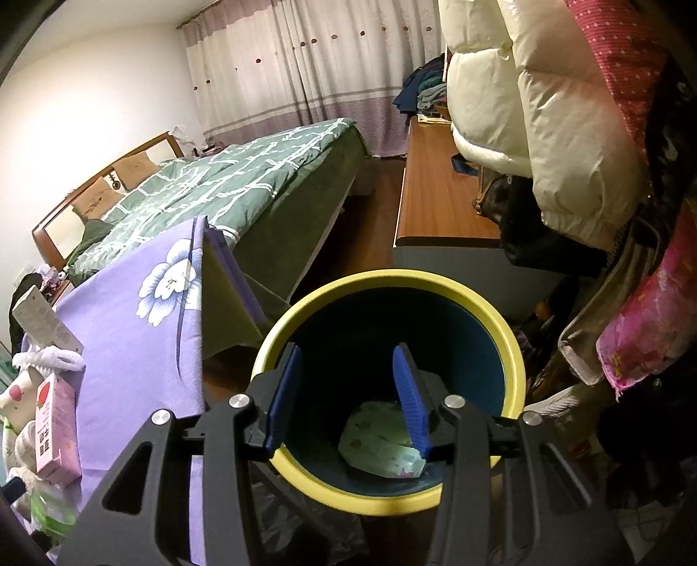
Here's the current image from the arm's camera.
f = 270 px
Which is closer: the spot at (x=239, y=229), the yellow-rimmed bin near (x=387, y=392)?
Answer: yellow-rimmed bin near (x=387, y=392)
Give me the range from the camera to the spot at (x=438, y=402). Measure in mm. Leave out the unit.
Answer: 78
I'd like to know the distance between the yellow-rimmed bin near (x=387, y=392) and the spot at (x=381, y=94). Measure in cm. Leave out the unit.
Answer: 273.1
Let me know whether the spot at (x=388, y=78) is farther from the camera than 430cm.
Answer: No.
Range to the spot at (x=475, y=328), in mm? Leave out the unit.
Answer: 238
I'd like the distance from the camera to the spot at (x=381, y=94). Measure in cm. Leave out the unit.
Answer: 215.5
